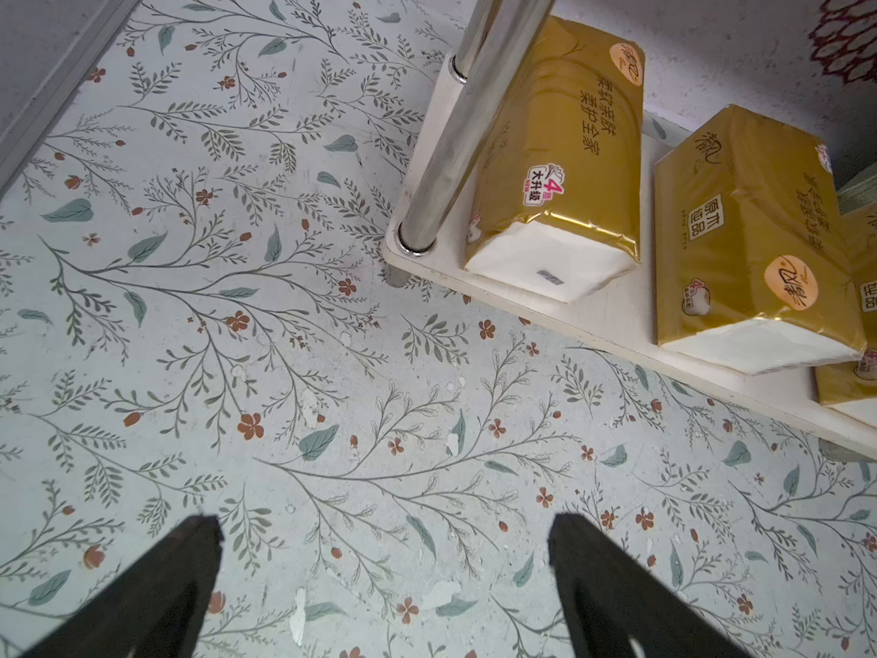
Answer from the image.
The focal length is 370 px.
Compared with the jaws, is the skewed end pack seen at (757, 307) on the left or the right?

Right

Would the gripper still be short of the skewed end pack seen at (757, 307) after advancing 0.3 metres in the direction it points?

No

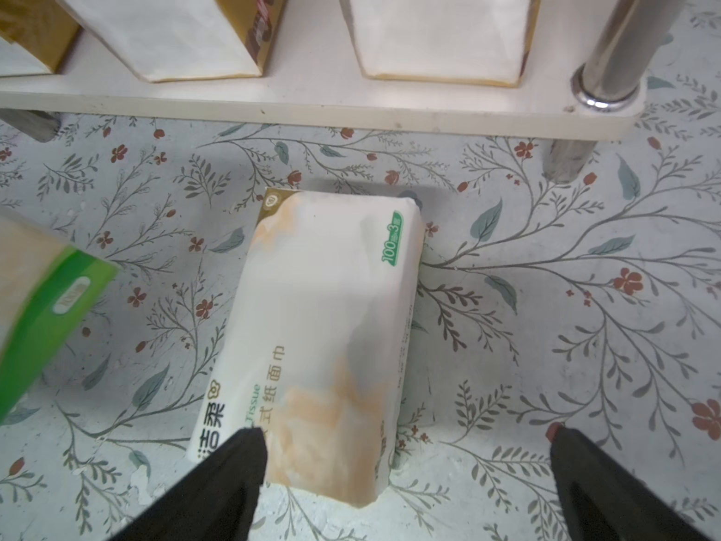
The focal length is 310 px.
Compared with the jaws, is the inner white pack seen at (308, 372) on the left or the right?

Left

Would the gripper still be short of the inner white pack seen at (308, 372) after advancing 0.08 metres in the direction it points?

No

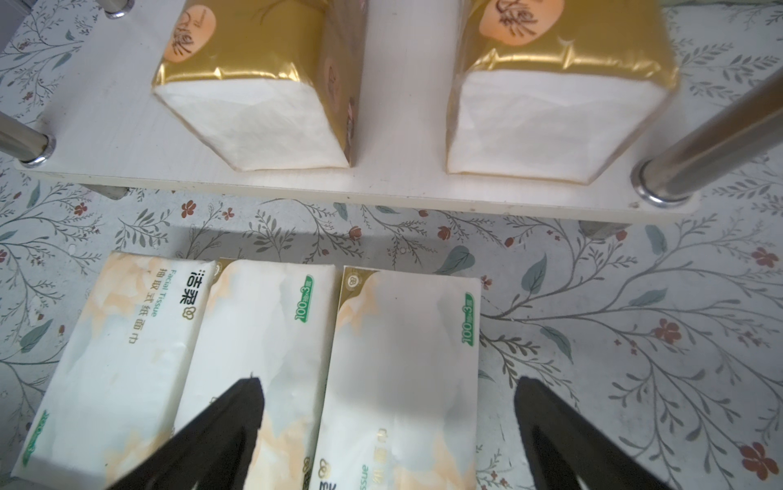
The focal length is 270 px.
Would the gripper still be short of the white tissue pack seen at (398, 419) after advancing 0.014 metres in the direction it points?

Yes

